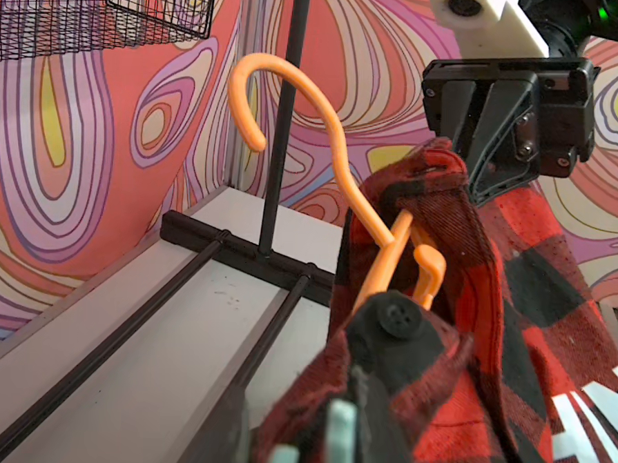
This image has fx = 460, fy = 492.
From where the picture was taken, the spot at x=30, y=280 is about 60.6 cm away.
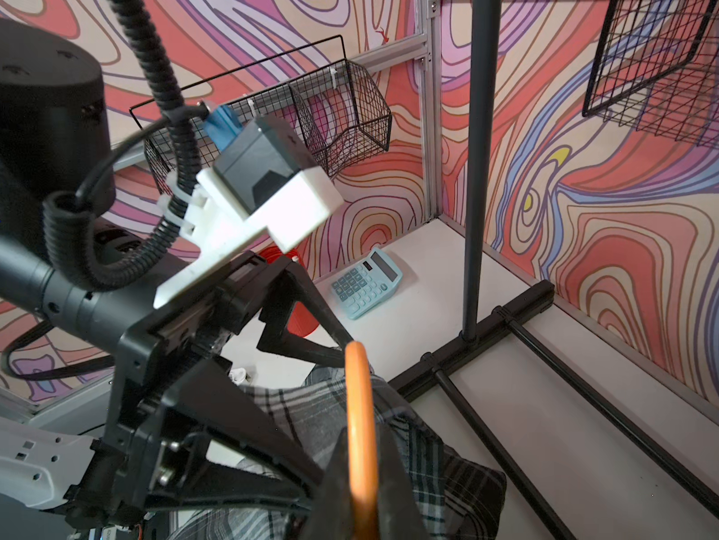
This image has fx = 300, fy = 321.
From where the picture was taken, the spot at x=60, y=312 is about 16.4 cm away.
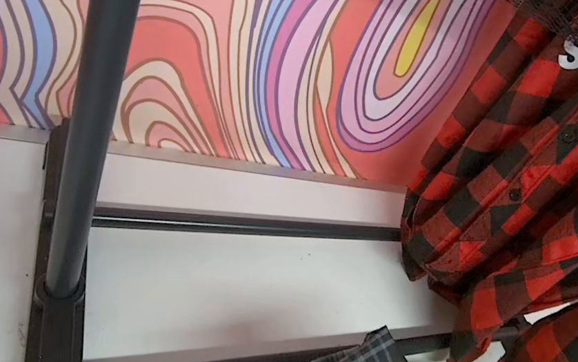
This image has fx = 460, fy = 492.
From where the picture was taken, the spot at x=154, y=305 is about 48.4 cm away.
